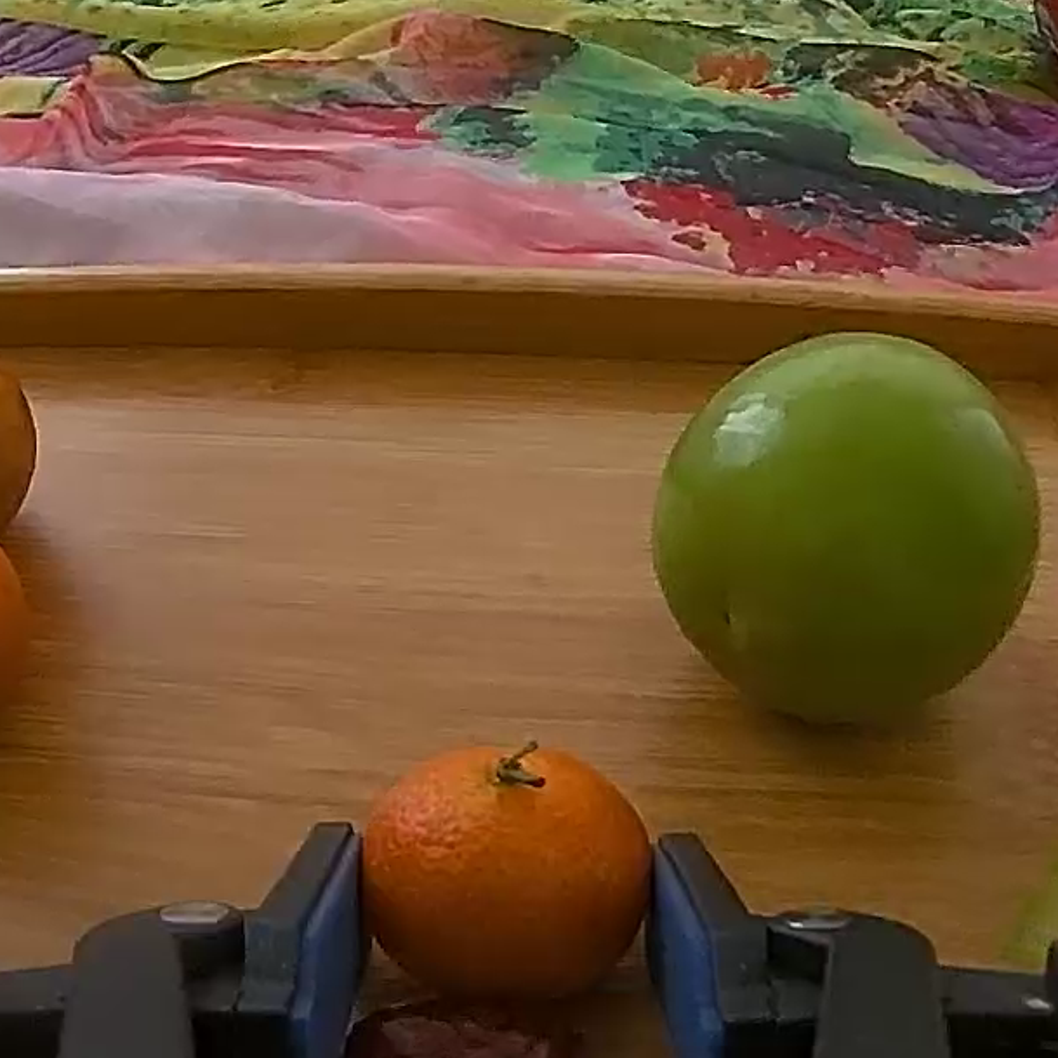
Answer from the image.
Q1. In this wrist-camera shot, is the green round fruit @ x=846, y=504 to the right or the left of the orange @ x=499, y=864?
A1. right

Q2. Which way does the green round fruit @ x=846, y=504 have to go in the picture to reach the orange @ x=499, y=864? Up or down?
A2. down

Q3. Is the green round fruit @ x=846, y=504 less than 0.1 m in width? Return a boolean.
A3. true

